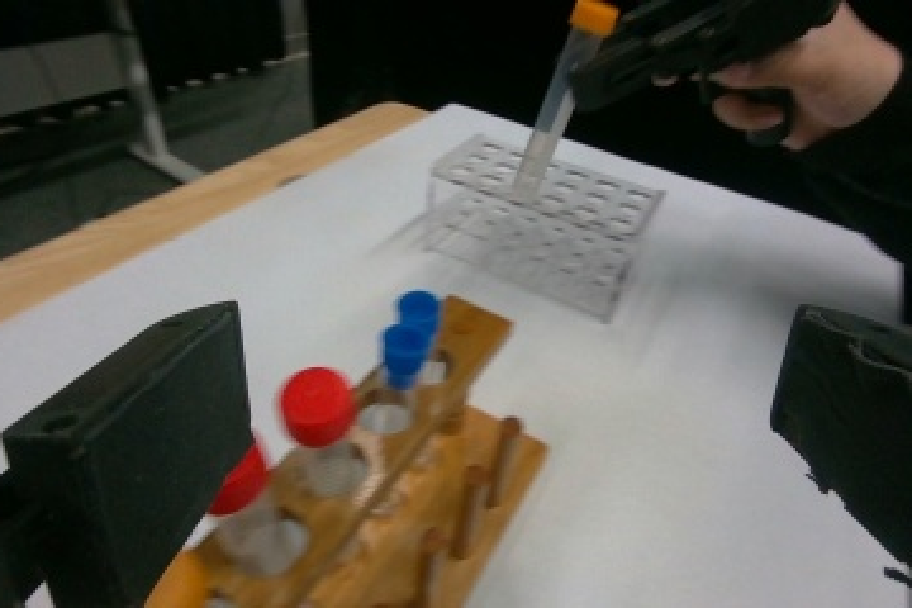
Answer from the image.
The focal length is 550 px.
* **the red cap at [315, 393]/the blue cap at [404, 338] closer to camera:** red cap
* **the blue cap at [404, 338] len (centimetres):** 2.2
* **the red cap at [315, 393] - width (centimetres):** 1.8
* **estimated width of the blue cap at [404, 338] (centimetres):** 1.4
